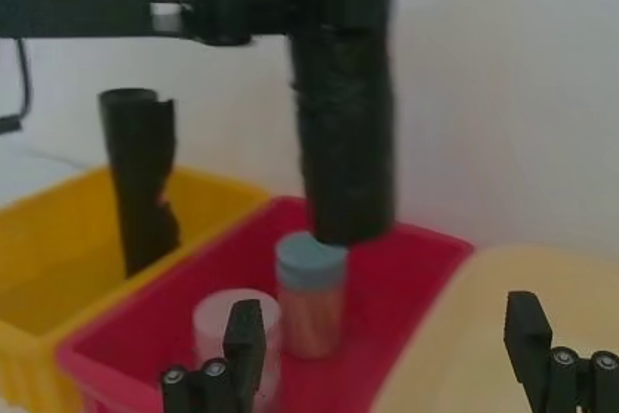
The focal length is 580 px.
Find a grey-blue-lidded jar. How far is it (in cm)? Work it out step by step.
Location: (308, 267)
Endpoints: (279, 294), (344, 294)
Size in pixels = 344 − 279 = 65 px
True size ≈ 4.7 cm
Depth = focal length × true size / size in pixels = 580 × 4.7 / 65 = 41.9 cm
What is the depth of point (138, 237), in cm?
47.2
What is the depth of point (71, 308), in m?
0.472
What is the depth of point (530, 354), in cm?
15.2
